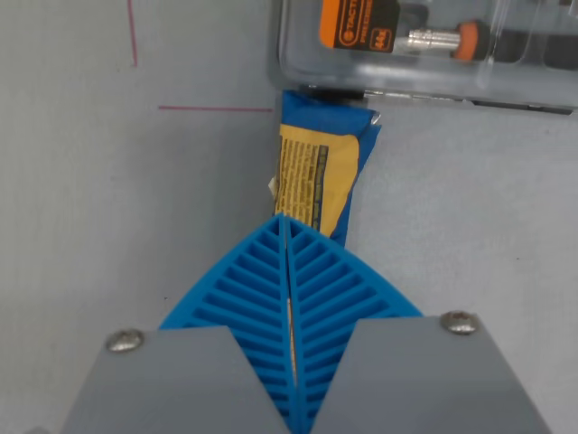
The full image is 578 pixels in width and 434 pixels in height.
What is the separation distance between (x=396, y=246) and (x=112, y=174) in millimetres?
130

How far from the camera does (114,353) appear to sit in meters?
0.095

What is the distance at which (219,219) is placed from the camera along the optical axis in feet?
0.797

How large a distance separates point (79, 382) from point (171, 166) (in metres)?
0.136

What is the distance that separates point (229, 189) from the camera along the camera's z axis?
236 mm

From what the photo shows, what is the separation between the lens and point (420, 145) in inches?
8.96

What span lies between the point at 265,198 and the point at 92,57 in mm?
88

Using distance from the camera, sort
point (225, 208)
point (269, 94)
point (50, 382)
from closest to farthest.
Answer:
point (269, 94), point (225, 208), point (50, 382)

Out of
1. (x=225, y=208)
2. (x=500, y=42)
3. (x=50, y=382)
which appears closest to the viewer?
(x=500, y=42)

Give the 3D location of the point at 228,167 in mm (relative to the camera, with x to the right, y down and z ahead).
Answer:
(-26, -23, 231)

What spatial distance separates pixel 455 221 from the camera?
24.5cm

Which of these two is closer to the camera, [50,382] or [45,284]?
[45,284]

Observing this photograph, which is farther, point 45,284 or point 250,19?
point 45,284

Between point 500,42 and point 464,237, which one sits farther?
point 464,237

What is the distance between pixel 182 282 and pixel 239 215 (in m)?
0.046

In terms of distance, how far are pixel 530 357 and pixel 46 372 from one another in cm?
25.0

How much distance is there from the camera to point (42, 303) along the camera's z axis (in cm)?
26.3

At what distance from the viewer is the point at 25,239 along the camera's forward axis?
246 millimetres

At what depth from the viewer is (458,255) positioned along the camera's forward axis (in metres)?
0.254

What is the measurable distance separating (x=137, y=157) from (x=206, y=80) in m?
0.044

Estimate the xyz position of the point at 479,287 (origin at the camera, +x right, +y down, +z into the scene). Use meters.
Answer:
(0.090, 0.031, 0.263)

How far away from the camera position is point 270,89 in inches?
8.48

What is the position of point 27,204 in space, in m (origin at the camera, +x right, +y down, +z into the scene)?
(-0.114, -0.008, 0.238)
